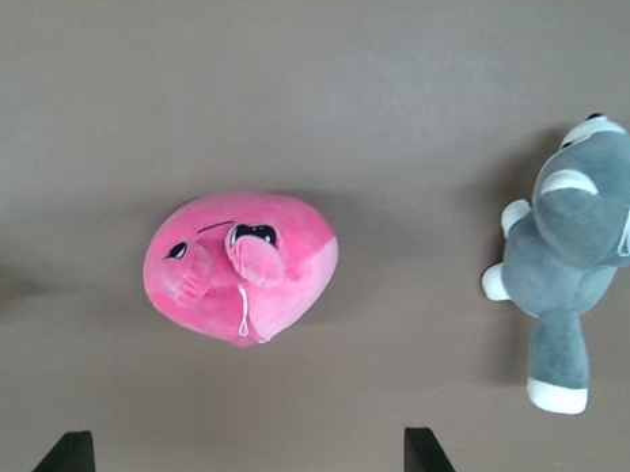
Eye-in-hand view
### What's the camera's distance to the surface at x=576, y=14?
21 inches.

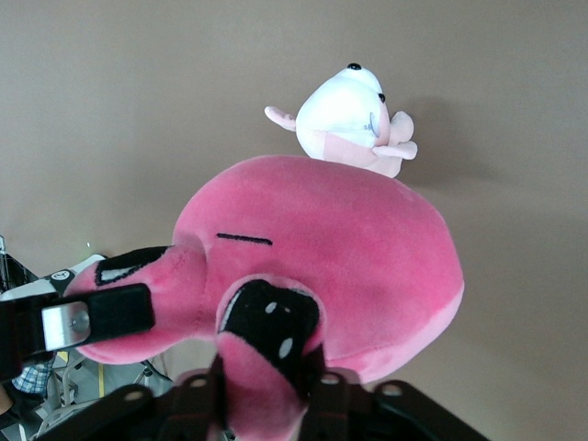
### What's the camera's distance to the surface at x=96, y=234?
38 inches.

